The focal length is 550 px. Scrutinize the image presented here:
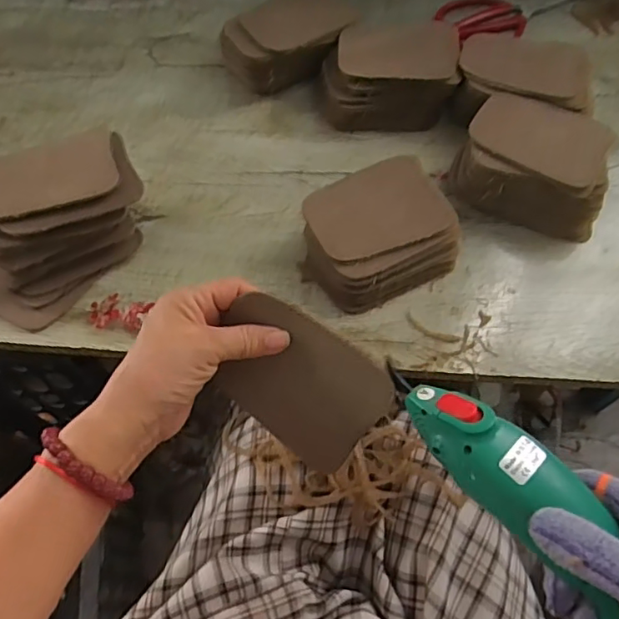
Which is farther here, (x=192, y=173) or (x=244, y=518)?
(x=192, y=173)

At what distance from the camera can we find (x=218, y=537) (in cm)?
40.7

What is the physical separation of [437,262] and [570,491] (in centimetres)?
25.4

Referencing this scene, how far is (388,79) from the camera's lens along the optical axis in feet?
1.870

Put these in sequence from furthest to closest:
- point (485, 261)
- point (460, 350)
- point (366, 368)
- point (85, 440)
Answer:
point (485, 261) → point (460, 350) → point (366, 368) → point (85, 440)

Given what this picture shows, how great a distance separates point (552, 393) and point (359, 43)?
71.6 cm

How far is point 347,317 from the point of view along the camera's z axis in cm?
49.0

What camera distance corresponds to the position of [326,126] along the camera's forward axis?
60.4 centimetres

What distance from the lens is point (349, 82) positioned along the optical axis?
57.4 centimetres

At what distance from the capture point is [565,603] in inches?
11.27

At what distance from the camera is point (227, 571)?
0.388 metres

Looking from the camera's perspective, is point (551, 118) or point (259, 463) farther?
point (551, 118)

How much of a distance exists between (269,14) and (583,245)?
0.423 metres

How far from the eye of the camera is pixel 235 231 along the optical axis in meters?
0.540

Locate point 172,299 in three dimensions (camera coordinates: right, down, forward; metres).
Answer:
(-0.085, -0.006, 0.343)

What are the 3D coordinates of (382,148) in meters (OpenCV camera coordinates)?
(0.078, -0.173, 0.593)

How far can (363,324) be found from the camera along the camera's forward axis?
19.13 inches

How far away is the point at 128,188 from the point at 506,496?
36.7 cm

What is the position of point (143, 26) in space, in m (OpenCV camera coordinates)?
(-0.212, -0.360, 0.703)

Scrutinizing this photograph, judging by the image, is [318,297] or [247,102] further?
[247,102]

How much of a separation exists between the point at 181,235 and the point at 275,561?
1.002 feet

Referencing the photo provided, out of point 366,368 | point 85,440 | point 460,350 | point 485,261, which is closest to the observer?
point 85,440

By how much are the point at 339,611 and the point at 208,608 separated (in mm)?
102
